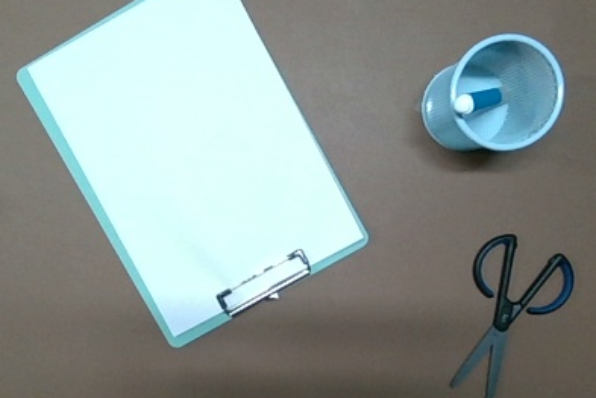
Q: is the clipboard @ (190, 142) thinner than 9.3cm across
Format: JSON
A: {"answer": false}
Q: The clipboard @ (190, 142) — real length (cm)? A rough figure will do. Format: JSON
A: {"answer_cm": 31}
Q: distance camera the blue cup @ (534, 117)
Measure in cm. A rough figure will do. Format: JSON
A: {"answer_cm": 49}
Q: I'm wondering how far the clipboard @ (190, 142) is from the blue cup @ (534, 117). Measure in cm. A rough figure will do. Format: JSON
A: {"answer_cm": 31}
